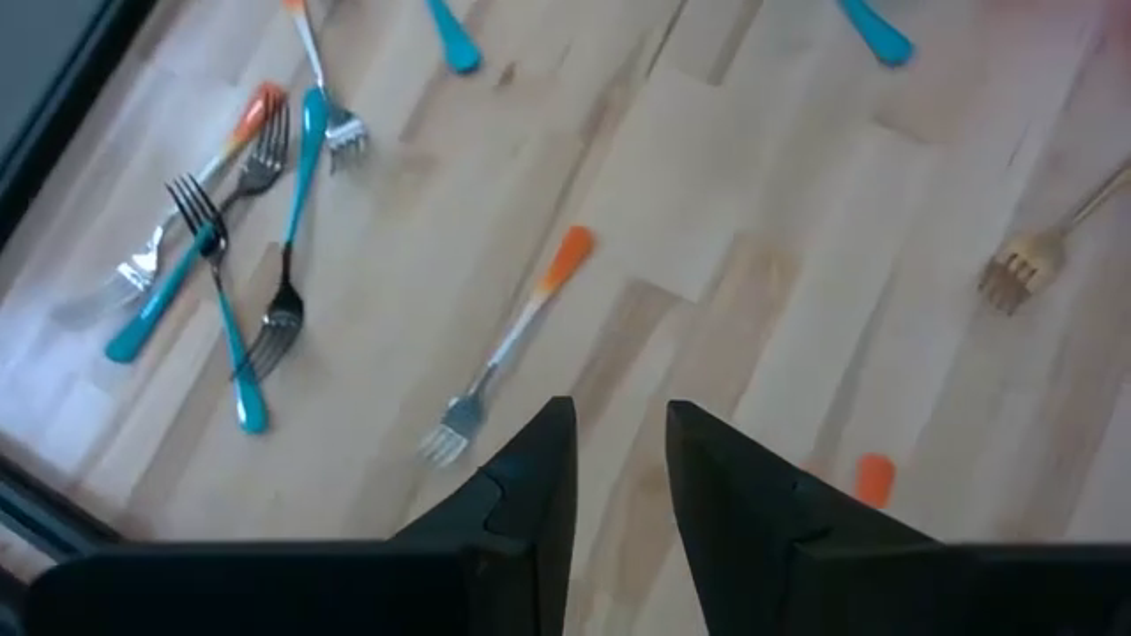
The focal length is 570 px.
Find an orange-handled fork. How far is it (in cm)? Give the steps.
Pixel: (446, 442)
Endpoints: (432, 461), (591, 232)
Size in the image = sqrt((591 - 432)^2 + (461 - 232)^2) = 279 px
True size ≈ 16.4 cm
Distance from the camera = focal length * true size / size in the image = 570 * 16.4 / 279 = 33.5 cm
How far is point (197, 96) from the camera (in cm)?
39.9
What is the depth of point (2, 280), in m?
0.396
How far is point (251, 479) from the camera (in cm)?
34.7
